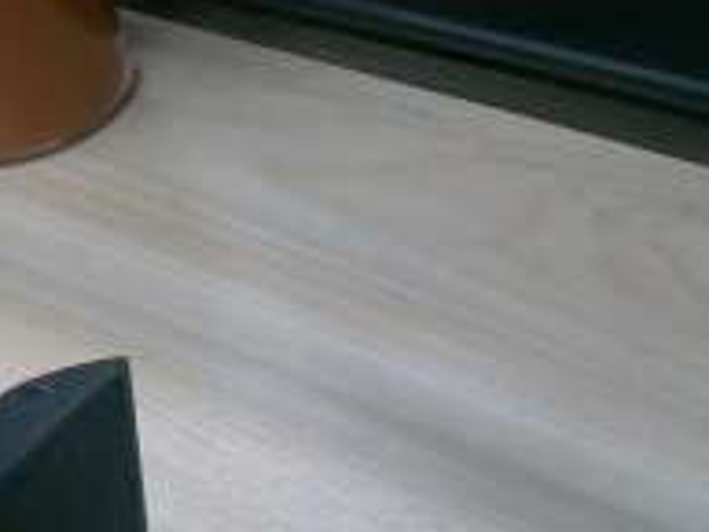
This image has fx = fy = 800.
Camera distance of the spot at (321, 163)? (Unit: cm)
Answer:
Approx. 24.2 cm
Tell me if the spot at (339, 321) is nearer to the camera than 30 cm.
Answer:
Yep
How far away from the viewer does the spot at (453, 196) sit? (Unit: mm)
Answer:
Approx. 225 mm
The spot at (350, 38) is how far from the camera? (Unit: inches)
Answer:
Approx. 11.4 in
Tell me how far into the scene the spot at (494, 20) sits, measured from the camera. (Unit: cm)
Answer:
Approx. 24.7 cm
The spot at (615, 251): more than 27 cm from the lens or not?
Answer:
Nope
